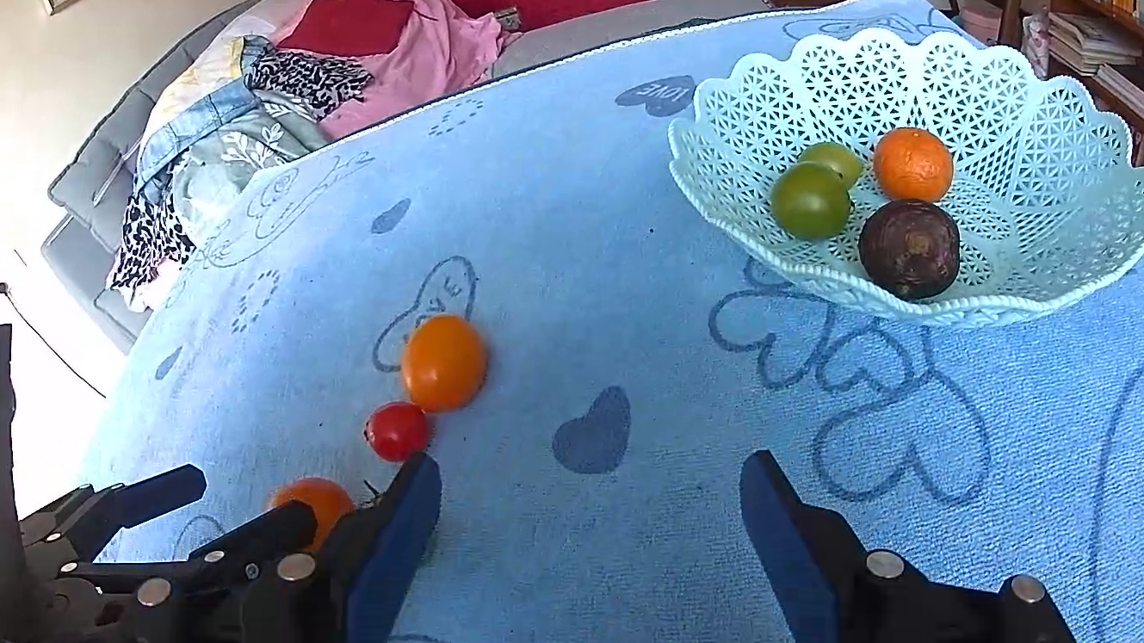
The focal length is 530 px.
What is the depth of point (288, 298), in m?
0.340
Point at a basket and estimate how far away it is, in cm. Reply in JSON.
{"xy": [1023, 253], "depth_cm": 17.1}
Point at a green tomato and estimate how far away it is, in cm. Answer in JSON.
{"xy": [808, 202], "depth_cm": 20.2}
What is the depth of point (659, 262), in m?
0.249
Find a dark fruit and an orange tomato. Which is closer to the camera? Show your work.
Dark fruit: pixel (909, 241), depth ≈ 16.9 cm
Orange tomato: pixel (445, 354), depth ≈ 21.6 cm
Compare the depths: 16.9 < 21.6
Closer: dark fruit
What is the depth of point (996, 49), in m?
0.188
